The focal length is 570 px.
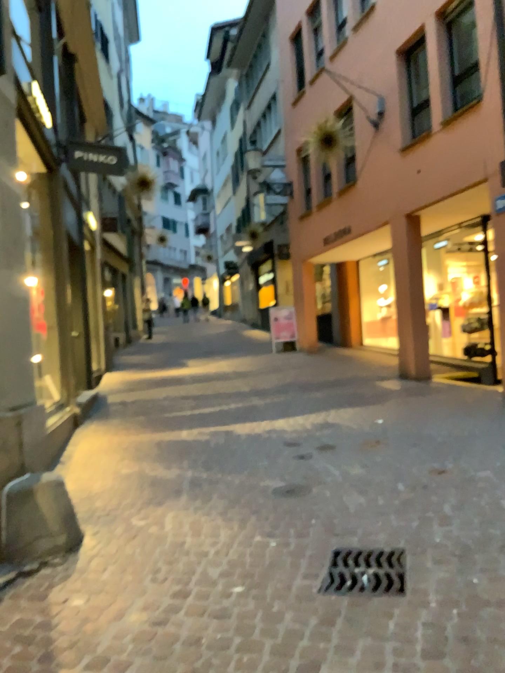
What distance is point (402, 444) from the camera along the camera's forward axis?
4930mm

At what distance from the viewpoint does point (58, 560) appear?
3039 mm

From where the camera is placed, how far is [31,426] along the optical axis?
341 cm

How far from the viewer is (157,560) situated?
9.55 feet

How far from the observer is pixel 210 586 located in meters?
2.63

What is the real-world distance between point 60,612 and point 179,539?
2.65ft

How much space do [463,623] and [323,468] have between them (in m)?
2.16

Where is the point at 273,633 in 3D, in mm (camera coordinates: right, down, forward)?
(86, 1176, 2195)

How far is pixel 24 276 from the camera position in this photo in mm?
3502

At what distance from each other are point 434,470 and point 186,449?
195 cm

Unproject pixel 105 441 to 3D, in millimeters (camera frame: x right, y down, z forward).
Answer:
(-1259, 970, 4898)

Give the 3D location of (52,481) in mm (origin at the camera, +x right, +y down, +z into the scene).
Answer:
(-1129, 863, 3229)

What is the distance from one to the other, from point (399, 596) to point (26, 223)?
9.86 feet

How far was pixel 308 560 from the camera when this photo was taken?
2.86m

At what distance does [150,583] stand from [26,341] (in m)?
1.63

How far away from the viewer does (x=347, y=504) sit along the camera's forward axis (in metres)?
3.59

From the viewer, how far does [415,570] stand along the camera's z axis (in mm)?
2680
